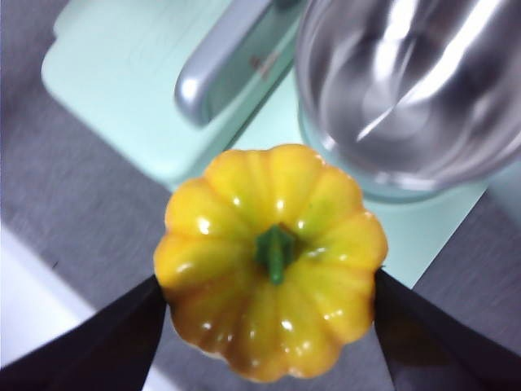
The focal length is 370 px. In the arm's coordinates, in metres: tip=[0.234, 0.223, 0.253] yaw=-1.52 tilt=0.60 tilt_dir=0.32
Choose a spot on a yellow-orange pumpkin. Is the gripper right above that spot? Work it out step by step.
Yellow-orange pumpkin: at (270, 257)
Where the gripper would land: (269, 282)
Error right in the image ≈ 0.004 m
Error up in the image ≈ 0.008 m
Image right, in the arm's axes = (cos(yaw), sin(yaw)) = (cos(-1.52), sin(-1.52)) = (0.051, -0.999)
Image up, in the arm's axes = (-sin(yaw), cos(yaw)) = (0.999, 0.051)
Move = error right · image right + error up · image up = 0.004 · (0.051, -0.999) + 0.008 · (0.999, 0.051) = (0.008, -0.004) m
New position = tip + move = (0.234, 0.223) + (0.008, -0.004) = (0.242, 0.219) m
Length of the move = √(0.008² + (-0.004)²) = 0.009 m
Lined up (within 0.02 m)? 0.009 < 0.02, so yes
